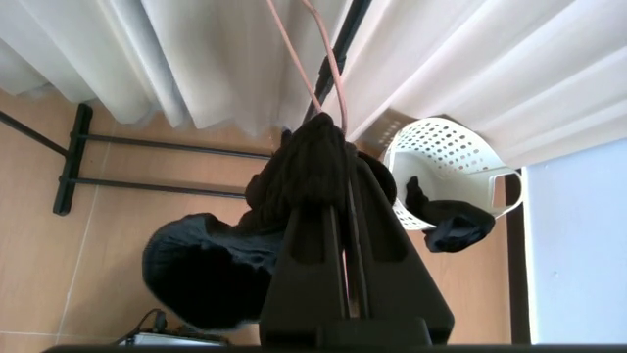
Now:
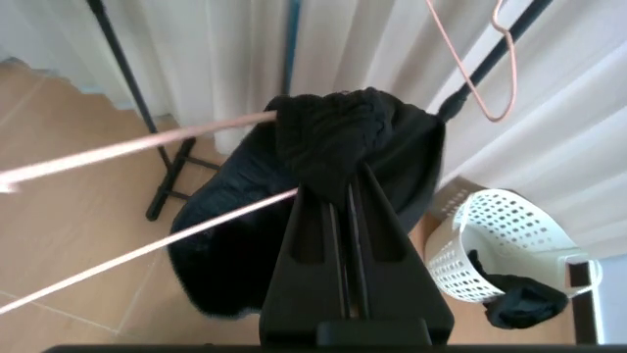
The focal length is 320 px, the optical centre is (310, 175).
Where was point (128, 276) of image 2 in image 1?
[53, 279]
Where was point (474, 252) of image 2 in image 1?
[415, 179]
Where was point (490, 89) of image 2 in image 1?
[397, 17]
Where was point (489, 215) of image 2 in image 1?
[425, 141]
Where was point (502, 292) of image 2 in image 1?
[433, 226]
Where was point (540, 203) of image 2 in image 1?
[471, 125]
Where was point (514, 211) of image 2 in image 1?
[448, 135]
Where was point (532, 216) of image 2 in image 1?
[465, 138]
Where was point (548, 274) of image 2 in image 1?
[481, 192]
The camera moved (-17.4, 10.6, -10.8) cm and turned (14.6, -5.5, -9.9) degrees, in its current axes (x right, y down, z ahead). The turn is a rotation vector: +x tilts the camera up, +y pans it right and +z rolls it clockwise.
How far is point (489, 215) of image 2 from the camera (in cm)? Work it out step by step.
In image 1: (425, 141)
Lens distortion: small
Without the rotation = (425, 141) rotated by (-14.6, 5.5, 9.9) degrees = (460, 247)
Disparity in y = 247 - 215 = 32 px
Pixels from centre = 247 - 175 = 72 px
Depth = (focal length * move down - pixels from centre * move ahead) / disparity = (320 * 10.6 - 72 * (-10.8)) / 32 = (3392 - (-777.6)) / 32 = 4169.6 / 32 = 130.3 cm
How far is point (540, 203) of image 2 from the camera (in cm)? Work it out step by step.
In image 1: (471, 125)
Lens distortion: small
Without the rotation = (471, 125) rotated by (-14.6, 5.5, 9.9) degrees = (512, 239)
Disparity in y = 239 - 203 = 36 px
Pixels from centre = 239 - 175 = 64 px
Depth = (focal length * move down - pixels from centre * move ahead) / disparity = (320 * 10.6 - 64 * (-10.8)) / 36 = (3392 - (-691.2)) / 36 = 4083.2 / 36 = 113.4 cm
